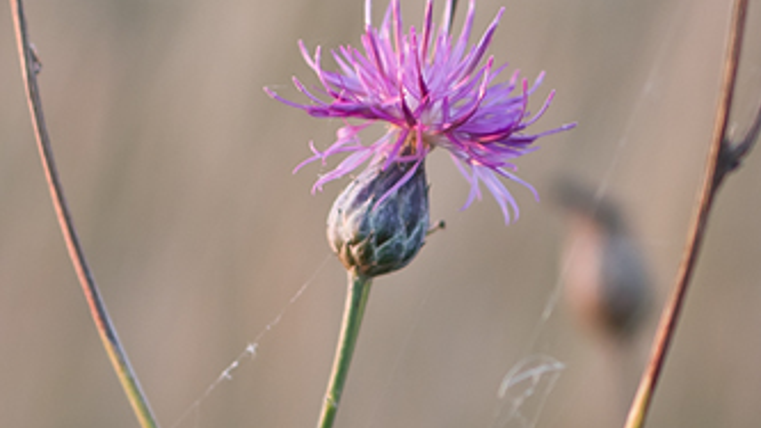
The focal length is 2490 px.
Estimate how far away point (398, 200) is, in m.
0.197
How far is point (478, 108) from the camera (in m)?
0.201
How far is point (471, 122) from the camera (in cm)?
20.2
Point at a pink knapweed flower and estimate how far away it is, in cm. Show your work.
Position in the image: (423, 101)
Edge pixels: (270, 90), (565, 131)
Size in pixels = sqrt((565 - 270)^2 + (131 - 90)^2) = 298 px
Actual size: about 2.4 cm
Distance from the camera = focal length * actual size / size in pixels = 2490 * 2.4 / 298 = 20.1 cm
